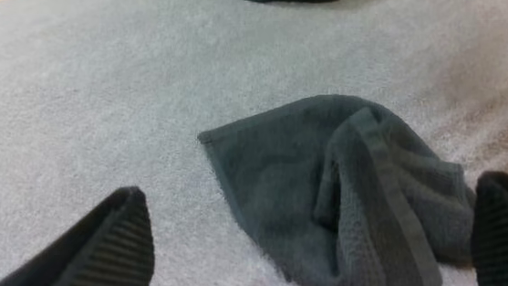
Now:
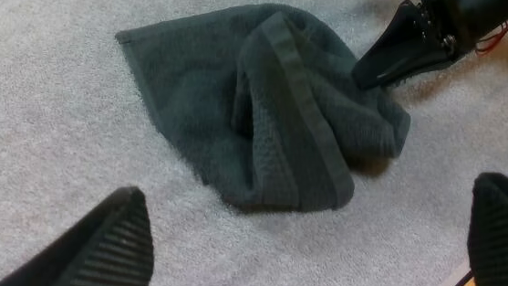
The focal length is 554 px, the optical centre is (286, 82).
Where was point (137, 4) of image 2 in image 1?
[215, 104]
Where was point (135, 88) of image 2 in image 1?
[217, 186]
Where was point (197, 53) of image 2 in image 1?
[273, 148]
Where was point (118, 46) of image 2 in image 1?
[200, 146]
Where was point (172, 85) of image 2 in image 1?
[251, 181]
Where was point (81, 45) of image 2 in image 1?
[167, 147]
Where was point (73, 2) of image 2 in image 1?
[158, 107]
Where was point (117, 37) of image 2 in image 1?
[199, 137]
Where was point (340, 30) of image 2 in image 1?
[411, 115]
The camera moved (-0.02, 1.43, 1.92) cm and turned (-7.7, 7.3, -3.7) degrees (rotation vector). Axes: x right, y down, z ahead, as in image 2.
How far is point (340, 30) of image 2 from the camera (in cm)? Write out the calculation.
Same point in image 1: (411, 115)
Lens distortion: small
With the camera's turn undone = (411, 115) rotated by (7.7, -7.3, 3.7) degrees = (339, 46)
Shift in y = 46 - 30 = 16 px
Pixels from centre = 46 - 82 = -36 px
Depth = (focal length × move down - pixels from centre × move ahead) / shift = (554 × 1.43 - (-36) × 1.92) / 16 = (792.22 - (-69.12)) / 16 = 861.34 / 16 = 53.8 cm
